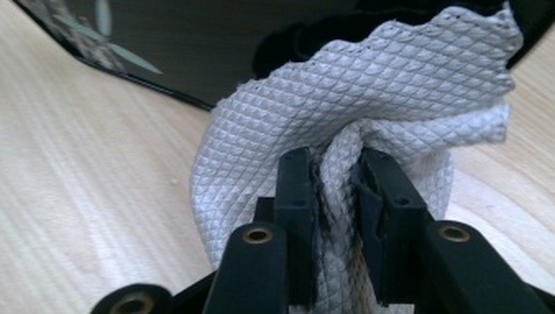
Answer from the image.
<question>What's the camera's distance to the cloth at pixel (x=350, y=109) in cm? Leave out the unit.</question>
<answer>9.0</answer>
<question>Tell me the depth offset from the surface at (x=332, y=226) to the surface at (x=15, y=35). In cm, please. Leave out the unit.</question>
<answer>6.9</answer>
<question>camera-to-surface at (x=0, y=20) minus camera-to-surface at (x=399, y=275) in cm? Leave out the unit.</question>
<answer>8.8</answer>
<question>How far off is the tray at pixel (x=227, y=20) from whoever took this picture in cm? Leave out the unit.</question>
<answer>10.0</answer>
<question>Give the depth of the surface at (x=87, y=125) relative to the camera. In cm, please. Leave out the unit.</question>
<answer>14.5</answer>
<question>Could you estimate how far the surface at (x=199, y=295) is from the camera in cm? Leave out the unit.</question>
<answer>6.7</answer>
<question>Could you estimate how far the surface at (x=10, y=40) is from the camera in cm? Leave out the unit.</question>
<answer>16.0</answer>
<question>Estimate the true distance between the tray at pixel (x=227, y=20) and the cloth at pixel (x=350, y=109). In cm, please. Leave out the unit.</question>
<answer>4.3</answer>
